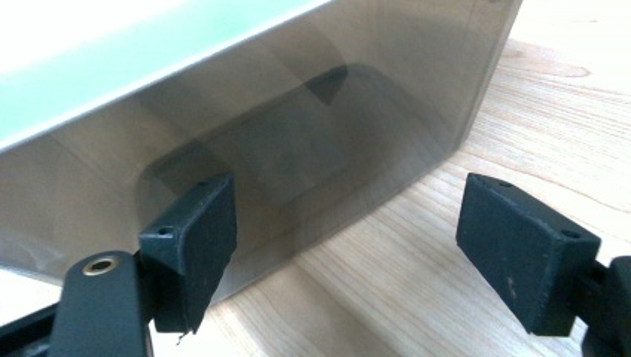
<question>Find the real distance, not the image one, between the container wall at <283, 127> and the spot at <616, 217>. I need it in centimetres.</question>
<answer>16.2</answer>
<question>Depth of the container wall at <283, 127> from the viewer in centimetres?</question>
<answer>9.1</answer>
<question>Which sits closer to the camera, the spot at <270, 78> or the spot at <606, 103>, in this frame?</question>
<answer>spot at <270, 78></answer>
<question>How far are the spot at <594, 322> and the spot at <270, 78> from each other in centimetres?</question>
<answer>8.5</answer>
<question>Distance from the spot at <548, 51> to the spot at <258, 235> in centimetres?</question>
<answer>23.7</answer>
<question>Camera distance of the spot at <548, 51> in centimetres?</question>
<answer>22.4</answer>
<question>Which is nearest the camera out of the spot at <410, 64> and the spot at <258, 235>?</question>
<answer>spot at <410, 64></answer>
